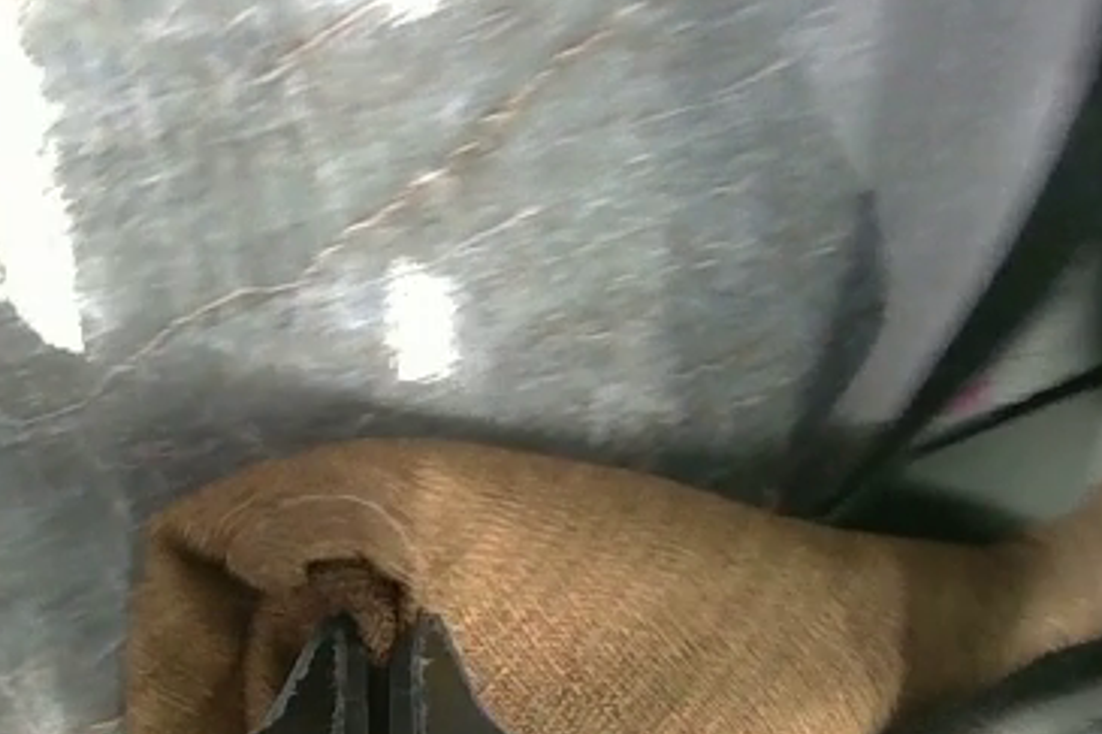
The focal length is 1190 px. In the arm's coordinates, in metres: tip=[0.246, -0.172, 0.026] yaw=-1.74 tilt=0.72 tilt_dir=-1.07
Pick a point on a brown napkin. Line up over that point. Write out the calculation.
Brown napkin: pixel (692, 653)
Going straight down, the gripper lands at: (302, 576)
Error right in the image ~ 0.049 m
Error up in the image ~ -0.016 m
Image right, in the arm's axes = (cos(yaw), sin(yaw)) = (cos(-1.74), sin(-1.74)) = (-0.168, -0.986)
Image up, in the arm's axes = (-sin(yaw), cos(yaw)) = (0.986, -0.168)
Move = error right * image right + error up * image up = 0.049 * (-0.168, -0.986) + (-0.016) * (0.986, -0.168) = (-0.024, -0.046) m
Goal = tip + move = (0.246, -0.172) + (-0.024, -0.046) = (0.222, -0.218) m
Distance to move = sqrt((-0.024)**2 + (-0.046)**2) = 0.052 m
Lined up to begin with (within 0.02 m)? 0.052 >= 0.02, so no
